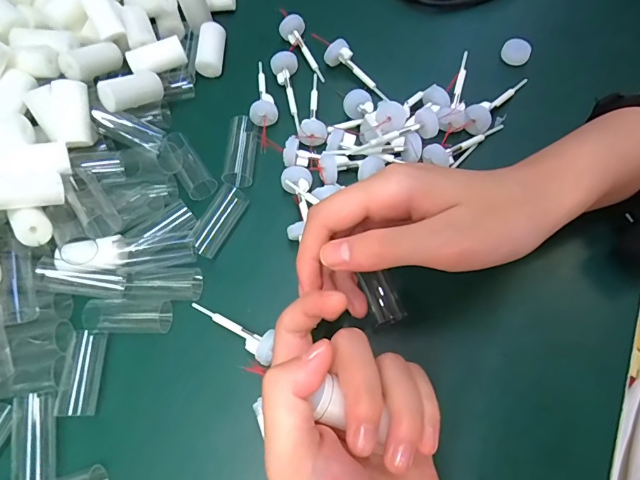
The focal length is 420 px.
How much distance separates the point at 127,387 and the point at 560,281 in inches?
11.00

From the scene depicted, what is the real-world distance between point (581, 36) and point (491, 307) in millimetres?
245

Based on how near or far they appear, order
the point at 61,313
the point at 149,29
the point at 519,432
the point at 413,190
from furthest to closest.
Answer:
the point at 149,29 → the point at 61,313 → the point at 519,432 → the point at 413,190

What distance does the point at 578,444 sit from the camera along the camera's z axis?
0.233m

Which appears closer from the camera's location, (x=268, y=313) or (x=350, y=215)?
(x=350, y=215)

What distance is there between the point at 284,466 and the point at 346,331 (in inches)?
2.37

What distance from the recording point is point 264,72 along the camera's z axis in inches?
13.27

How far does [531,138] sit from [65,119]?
32.9 cm

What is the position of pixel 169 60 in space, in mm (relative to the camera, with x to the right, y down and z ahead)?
(-111, -132, 311)

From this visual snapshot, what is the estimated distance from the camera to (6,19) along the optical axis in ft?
0.985

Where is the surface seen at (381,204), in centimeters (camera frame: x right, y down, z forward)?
(2.8, -1.6, 19.4)

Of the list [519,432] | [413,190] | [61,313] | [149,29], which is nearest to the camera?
[413,190]

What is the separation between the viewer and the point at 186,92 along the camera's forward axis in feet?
1.101

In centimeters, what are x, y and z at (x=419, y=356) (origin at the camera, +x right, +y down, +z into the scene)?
(6.1, 7.2, 26.0)

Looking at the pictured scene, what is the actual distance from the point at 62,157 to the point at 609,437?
14.45 inches

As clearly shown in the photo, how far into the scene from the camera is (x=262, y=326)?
10.55 inches

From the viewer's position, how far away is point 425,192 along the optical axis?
0.628 feet

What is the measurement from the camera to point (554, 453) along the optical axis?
0.765 ft

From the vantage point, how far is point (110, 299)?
26.7cm

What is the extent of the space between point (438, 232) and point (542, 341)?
13.0 centimetres

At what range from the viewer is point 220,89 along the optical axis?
0.341 m

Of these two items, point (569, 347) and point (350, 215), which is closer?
point (350, 215)
